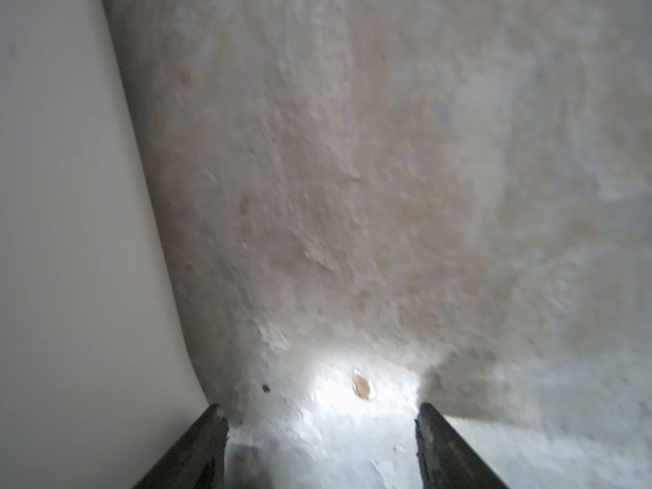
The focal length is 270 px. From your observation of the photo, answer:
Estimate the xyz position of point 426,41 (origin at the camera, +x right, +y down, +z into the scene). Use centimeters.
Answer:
(2.7, -5.2, 8.0)

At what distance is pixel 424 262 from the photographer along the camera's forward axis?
3.55 inches

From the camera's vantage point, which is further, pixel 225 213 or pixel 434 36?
pixel 225 213

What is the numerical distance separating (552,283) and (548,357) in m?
0.022

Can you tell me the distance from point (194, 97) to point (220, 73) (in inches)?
0.56

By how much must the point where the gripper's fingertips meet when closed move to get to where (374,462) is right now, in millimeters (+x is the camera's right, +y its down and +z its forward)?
(25, 28, 19)

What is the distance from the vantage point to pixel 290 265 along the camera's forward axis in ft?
0.349

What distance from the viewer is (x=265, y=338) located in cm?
11.7

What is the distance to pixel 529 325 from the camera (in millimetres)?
83

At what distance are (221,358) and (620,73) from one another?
6.24 inches

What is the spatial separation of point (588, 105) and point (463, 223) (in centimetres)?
3.6

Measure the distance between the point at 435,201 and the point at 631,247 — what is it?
0.048 m

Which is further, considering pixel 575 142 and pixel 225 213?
pixel 225 213

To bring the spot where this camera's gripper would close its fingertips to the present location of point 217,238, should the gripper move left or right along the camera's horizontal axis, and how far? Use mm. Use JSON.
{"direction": "left", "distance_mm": 41}

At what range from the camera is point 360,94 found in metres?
0.088

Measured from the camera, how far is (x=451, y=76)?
0.261 feet

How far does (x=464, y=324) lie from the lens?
8.9 cm

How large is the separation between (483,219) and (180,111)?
116mm

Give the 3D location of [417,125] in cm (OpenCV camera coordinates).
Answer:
(2.7, -3.2, 8.4)

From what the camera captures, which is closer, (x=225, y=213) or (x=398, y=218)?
(x=398, y=218)

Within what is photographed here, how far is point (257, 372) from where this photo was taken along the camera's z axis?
12.2 cm

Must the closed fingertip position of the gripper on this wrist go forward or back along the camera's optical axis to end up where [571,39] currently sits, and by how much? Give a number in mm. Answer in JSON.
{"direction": "back", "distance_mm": 20}

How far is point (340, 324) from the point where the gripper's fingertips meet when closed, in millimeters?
32

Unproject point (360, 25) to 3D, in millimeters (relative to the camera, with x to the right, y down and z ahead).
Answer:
(10, -59, 85)

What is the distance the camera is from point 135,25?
0.110m
